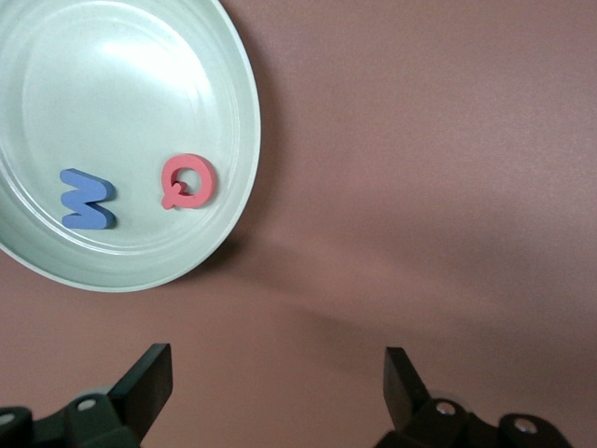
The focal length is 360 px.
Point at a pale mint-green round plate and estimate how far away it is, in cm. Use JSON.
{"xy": [117, 88], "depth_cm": 21.6}
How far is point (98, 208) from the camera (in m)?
0.23
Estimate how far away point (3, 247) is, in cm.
22.2
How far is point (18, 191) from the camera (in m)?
0.23
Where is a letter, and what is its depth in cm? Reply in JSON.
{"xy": [91, 190], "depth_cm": 22.5}
